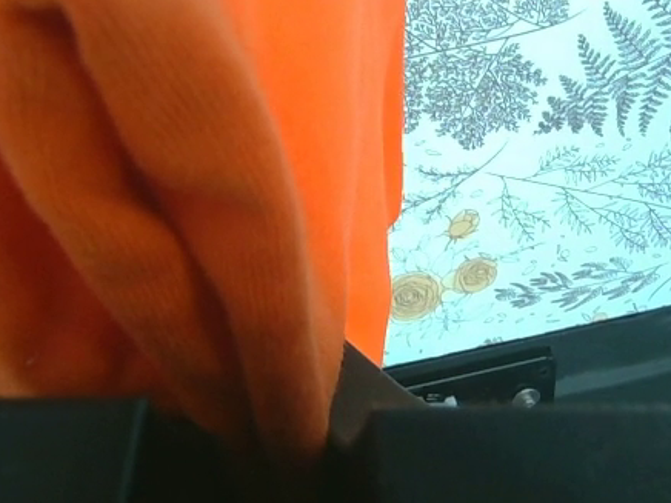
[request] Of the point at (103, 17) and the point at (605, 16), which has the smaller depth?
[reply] The closer one is the point at (103, 17).
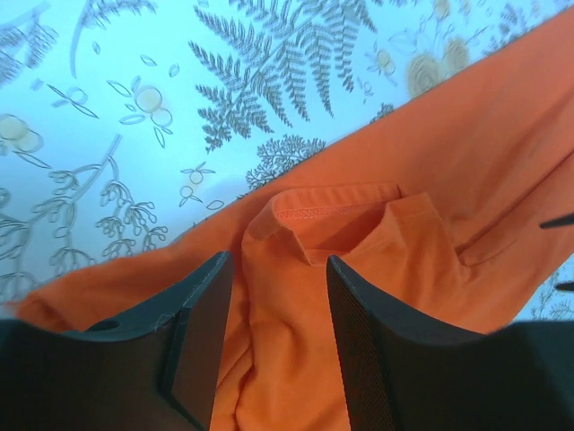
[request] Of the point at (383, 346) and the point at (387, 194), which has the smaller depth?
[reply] The closer one is the point at (383, 346).
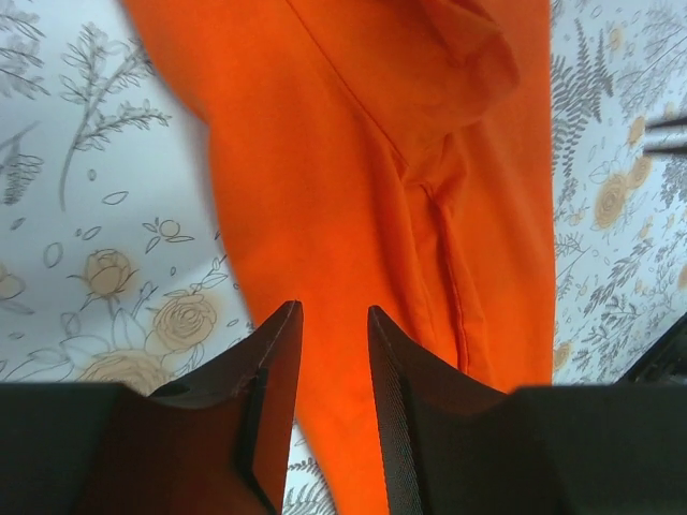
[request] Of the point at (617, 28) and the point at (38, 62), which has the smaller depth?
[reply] The closer one is the point at (38, 62).
